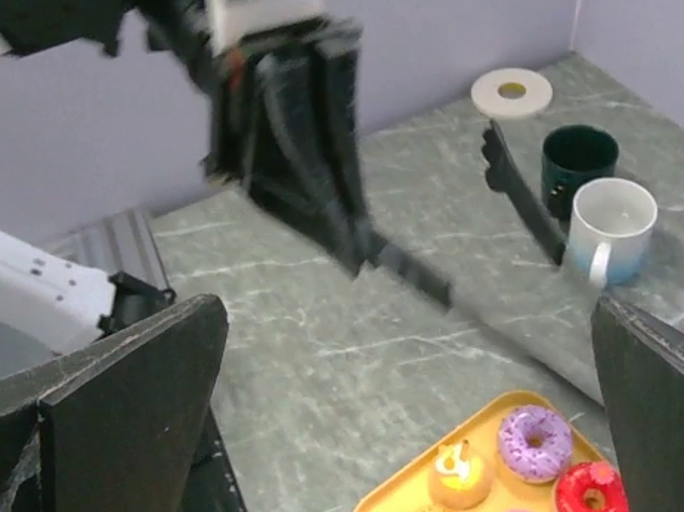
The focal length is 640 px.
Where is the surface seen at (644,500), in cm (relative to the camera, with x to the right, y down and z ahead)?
(5.3, 4.4, 10.8)

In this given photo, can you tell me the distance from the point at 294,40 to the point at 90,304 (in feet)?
1.14

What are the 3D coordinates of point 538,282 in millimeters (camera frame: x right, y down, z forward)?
(224, 31, 709)

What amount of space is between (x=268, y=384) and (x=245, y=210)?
0.885 feet

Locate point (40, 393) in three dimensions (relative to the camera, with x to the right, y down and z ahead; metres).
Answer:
(-0.041, 0.019, 0.095)

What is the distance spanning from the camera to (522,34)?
955 mm

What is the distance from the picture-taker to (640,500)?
0.11m

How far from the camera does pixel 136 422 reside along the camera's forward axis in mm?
114

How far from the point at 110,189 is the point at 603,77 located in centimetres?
72.6

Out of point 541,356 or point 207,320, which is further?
point 541,356

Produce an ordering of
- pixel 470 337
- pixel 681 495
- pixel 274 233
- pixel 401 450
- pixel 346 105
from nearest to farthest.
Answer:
pixel 681 495 → pixel 346 105 → pixel 401 450 → pixel 470 337 → pixel 274 233

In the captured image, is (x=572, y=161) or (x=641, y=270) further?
(x=572, y=161)

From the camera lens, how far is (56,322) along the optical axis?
561mm

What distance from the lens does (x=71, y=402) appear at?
0.10 metres

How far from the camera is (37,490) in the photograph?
9.0 cm

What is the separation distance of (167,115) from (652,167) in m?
0.63

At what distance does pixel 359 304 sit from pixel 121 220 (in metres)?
0.36

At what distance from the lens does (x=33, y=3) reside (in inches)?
13.73

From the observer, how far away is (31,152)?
2.615 feet

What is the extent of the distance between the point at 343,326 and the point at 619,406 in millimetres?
599

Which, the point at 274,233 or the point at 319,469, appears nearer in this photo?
the point at 319,469

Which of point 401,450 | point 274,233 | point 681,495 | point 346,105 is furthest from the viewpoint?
point 274,233

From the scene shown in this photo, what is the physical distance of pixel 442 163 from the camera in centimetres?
86.8
